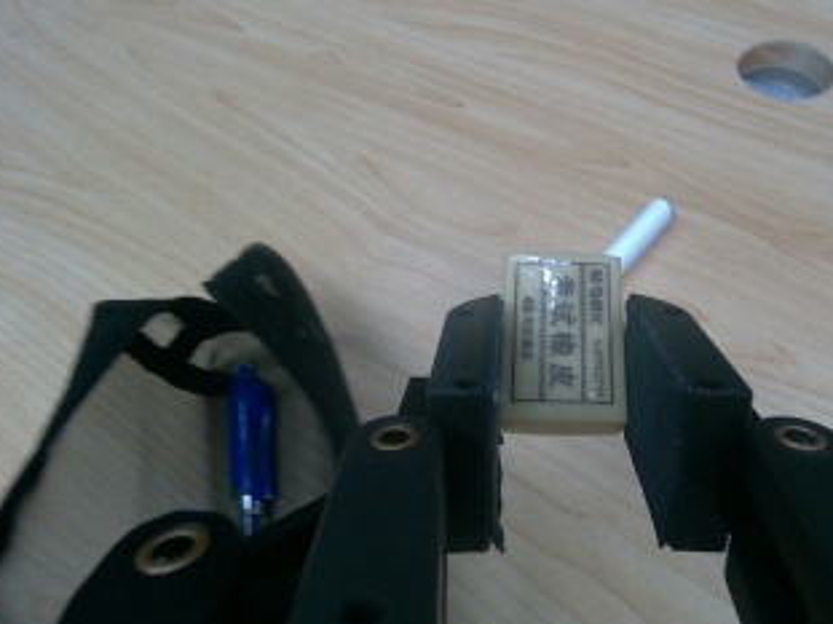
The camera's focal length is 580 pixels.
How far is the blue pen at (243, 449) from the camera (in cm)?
22.1
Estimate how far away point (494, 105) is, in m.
0.32
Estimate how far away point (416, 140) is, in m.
0.31
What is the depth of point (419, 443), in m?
0.07
